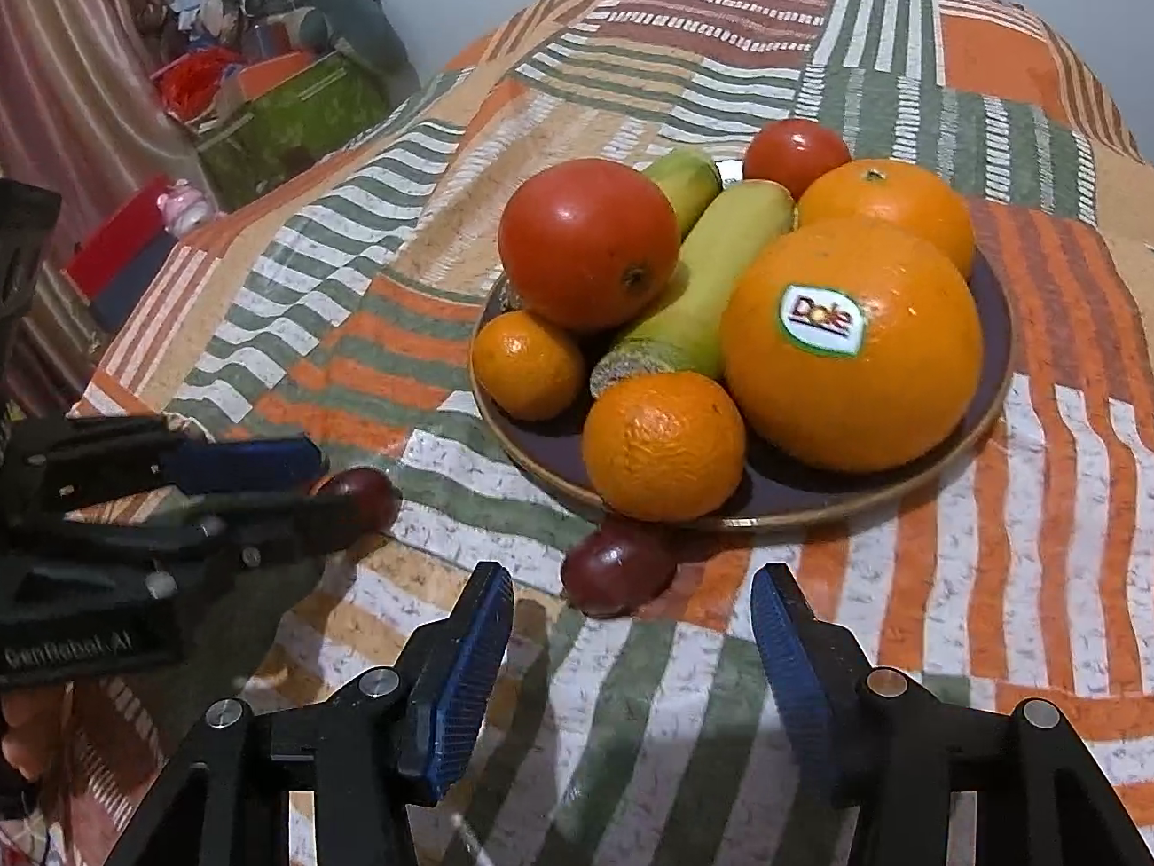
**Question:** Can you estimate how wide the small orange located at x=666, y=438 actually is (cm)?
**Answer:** 3.6 centimeters

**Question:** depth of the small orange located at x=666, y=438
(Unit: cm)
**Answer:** 11.4 centimeters

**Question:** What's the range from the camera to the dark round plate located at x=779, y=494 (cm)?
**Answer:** 12.9 centimeters

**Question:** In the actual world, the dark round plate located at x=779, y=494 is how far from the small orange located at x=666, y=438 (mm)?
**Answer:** 35 millimeters

